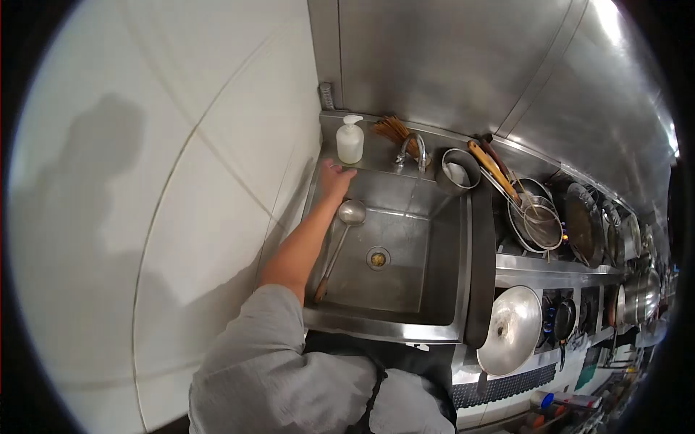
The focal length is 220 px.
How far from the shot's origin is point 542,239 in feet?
1.80

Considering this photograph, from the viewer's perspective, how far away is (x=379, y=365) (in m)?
0.25

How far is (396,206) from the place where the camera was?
1.10 m

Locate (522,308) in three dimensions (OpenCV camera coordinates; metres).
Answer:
(0.657, 0.359, 0.570)

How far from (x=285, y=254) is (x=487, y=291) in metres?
0.56

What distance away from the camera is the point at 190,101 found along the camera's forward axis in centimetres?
17.8

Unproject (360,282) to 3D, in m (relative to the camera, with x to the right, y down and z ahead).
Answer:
(0.067, 0.320, 0.971)

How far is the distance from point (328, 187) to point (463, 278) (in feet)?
1.72

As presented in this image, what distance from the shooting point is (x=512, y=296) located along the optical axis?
58.4 centimetres

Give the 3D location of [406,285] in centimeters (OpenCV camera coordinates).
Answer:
(28.3, 34.1, 97.3)

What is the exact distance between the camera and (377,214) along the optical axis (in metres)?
1.10

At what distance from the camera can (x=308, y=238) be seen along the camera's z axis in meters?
0.47

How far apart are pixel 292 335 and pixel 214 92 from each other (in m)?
0.32

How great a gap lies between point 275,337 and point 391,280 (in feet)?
2.79

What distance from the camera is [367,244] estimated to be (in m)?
1.05

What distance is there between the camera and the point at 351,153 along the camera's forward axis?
2.381 ft
